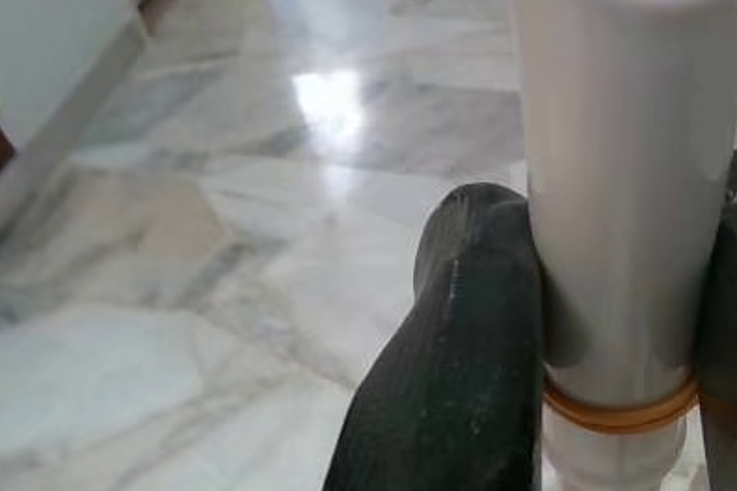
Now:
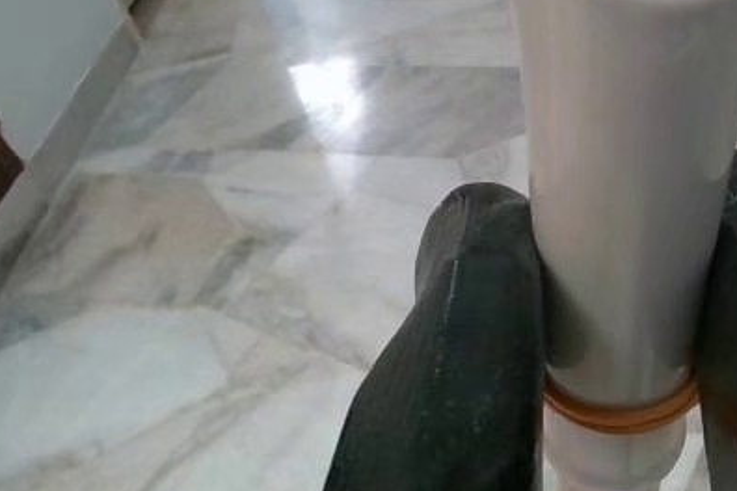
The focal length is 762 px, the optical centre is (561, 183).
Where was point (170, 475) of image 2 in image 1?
[135, 483]
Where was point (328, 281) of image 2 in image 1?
[316, 294]
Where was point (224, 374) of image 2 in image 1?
[200, 382]
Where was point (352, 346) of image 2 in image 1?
[335, 362]
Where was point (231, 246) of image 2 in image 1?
[220, 251]
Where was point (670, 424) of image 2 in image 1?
on the gripper
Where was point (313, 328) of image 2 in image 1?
[297, 340]
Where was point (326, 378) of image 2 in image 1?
[305, 393]
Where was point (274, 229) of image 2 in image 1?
[265, 237]
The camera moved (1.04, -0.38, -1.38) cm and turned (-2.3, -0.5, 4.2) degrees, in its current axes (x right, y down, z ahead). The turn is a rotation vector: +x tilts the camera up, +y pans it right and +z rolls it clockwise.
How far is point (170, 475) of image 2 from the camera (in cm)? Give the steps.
Same point in image 1: (135, 483)
Lens distortion: small
With the camera's turn undone = (135, 483) rotated by (2.3, 0.5, -4.2) degrees = (172, 476)
Shift in x = 172 - 170 = 2 px, too small to triangulate
Estimated depth ≈ 94.0 cm
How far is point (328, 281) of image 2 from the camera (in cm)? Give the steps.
Same point in image 1: (316, 294)
Lens distortion: small
With the camera's turn undone = (316, 294) rotated by (2.3, 0.5, -4.2) degrees = (332, 280)
Shift in x = 332 - 328 = 4 px, too small to triangulate
Estimated depth ≈ 115.5 cm
